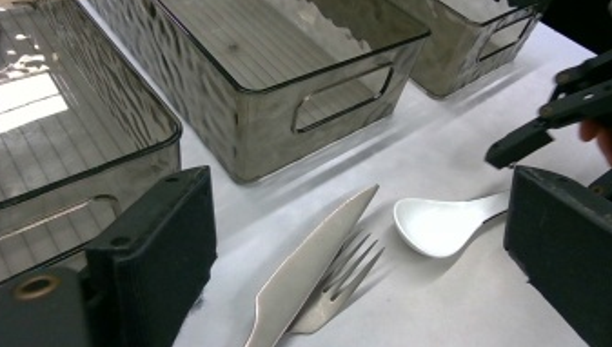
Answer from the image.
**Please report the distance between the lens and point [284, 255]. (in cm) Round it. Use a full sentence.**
From the viewpoint of this photo, point [284, 255] is 23 cm away.

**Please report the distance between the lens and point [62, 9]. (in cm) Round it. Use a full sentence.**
From the viewpoint of this photo, point [62, 9] is 25 cm away.

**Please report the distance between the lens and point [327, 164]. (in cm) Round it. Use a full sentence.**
From the viewpoint of this photo, point [327, 164] is 27 cm away.

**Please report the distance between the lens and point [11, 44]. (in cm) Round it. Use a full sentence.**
From the viewpoint of this photo, point [11, 44] is 29 cm away.

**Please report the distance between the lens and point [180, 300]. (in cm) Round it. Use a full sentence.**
From the viewpoint of this photo, point [180, 300] is 8 cm away.

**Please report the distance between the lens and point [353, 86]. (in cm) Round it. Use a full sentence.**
From the viewpoint of this photo, point [353, 86] is 32 cm away.

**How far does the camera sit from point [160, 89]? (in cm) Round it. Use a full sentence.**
Point [160, 89] sits 29 cm from the camera.

